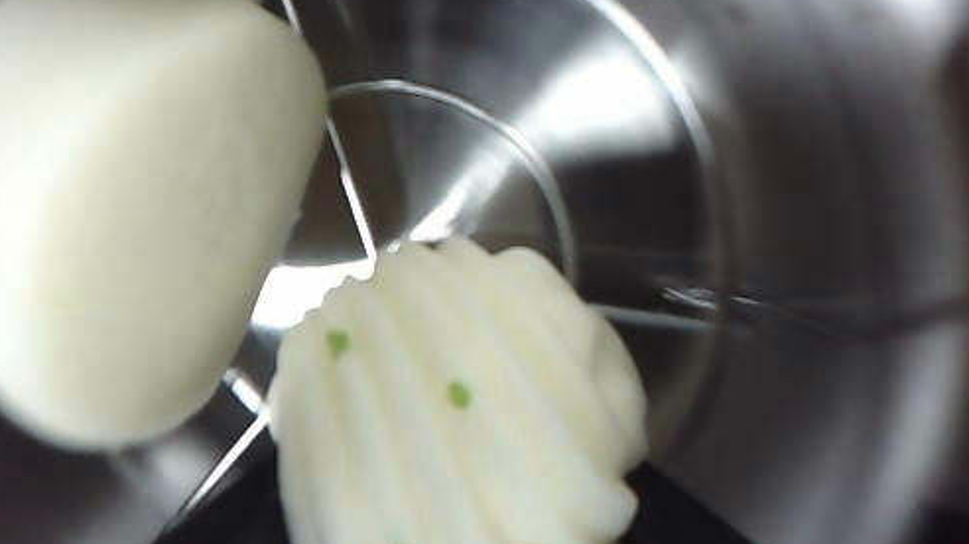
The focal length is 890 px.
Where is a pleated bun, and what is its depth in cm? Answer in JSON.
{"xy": [452, 503], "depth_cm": 9.3}
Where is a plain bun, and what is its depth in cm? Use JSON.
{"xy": [87, 188], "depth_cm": 9.5}
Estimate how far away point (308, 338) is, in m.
0.11
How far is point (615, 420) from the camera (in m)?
0.10
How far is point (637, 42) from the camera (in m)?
0.13
